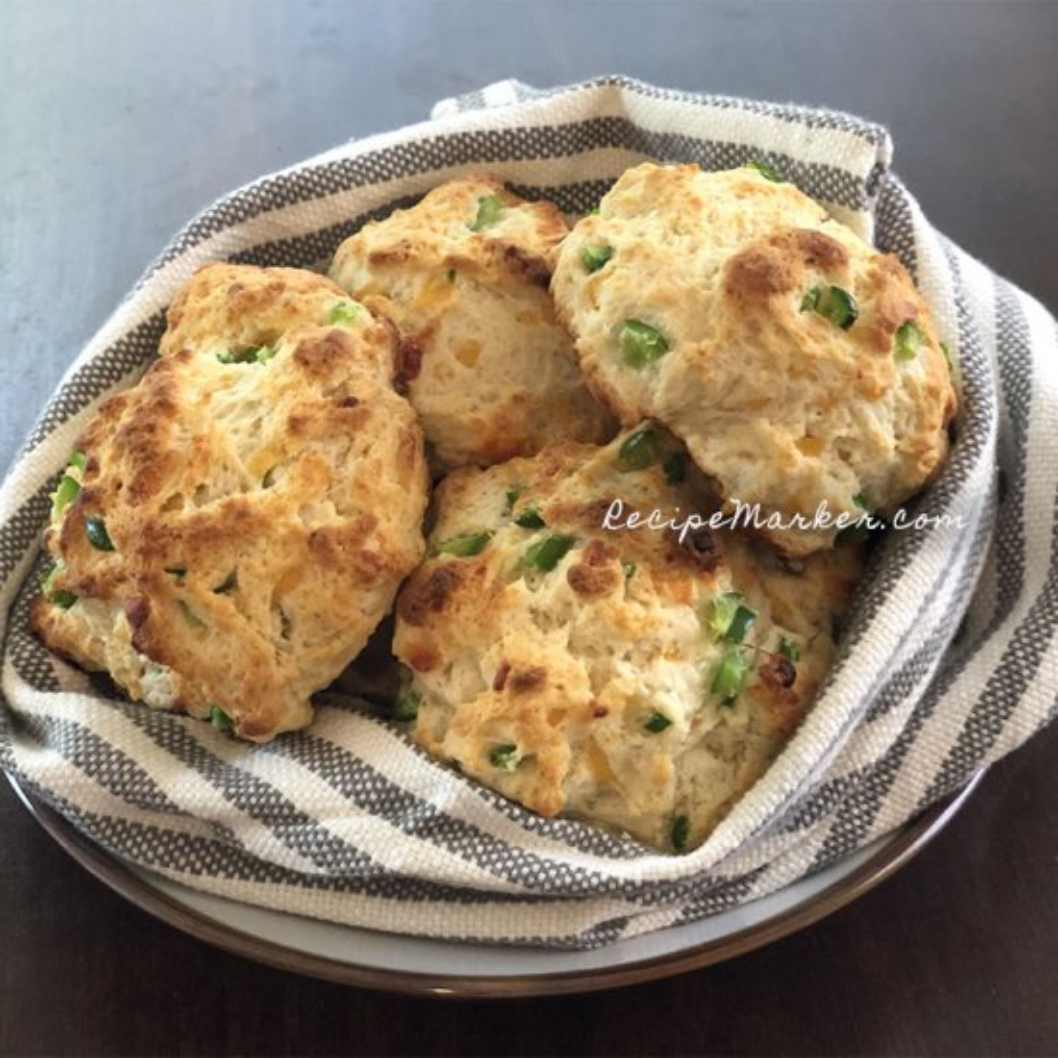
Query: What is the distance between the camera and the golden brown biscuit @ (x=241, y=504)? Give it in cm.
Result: 37.8 cm
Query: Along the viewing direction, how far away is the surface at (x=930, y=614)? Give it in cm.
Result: 39.1 cm
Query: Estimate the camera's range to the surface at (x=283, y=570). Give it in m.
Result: 0.378 m
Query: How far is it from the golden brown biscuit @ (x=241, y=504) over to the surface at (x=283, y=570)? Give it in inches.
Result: 0.6 in
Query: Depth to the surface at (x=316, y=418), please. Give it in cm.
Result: 38.4 cm
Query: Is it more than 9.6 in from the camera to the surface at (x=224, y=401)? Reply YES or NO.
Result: YES
